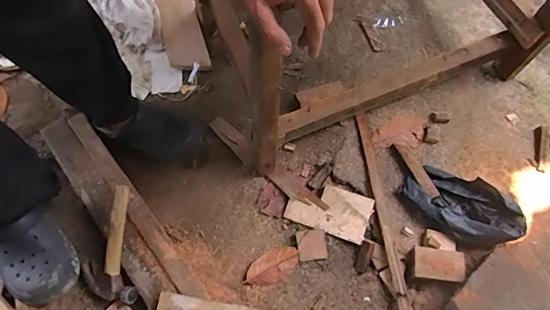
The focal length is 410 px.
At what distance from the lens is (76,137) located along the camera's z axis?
0.92 m

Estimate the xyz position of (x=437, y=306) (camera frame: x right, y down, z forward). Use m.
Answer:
(0.322, 0.301, 0.804)

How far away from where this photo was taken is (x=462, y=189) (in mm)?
877

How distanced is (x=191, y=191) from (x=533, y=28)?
0.85 m

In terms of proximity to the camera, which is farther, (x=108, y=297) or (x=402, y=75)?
(x=402, y=75)

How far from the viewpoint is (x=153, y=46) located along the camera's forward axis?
3.410ft

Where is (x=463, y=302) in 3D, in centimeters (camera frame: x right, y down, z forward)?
(34.6, 26.9, 74.1)

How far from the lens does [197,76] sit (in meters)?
1.03

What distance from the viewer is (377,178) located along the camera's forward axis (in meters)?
0.92

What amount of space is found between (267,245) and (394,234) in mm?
273

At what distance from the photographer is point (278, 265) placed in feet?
2.73

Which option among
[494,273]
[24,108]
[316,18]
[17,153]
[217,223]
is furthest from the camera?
[24,108]

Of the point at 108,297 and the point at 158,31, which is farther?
the point at 158,31

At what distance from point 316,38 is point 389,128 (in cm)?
58.3

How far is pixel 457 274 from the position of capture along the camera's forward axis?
31.09 inches

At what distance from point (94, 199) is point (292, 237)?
0.43 meters

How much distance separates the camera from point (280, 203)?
89.5 cm

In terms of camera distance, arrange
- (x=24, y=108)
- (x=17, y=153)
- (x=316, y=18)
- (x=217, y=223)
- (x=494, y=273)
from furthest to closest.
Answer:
(x=24, y=108) → (x=217, y=223) → (x=494, y=273) → (x=17, y=153) → (x=316, y=18)

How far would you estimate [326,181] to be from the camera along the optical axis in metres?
0.92

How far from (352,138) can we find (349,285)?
333mm

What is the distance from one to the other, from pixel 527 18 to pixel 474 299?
62.8 cm

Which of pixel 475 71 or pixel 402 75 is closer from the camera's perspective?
pixel 402 75

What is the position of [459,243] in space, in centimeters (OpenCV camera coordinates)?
(38.5, 18.5, 84.4)
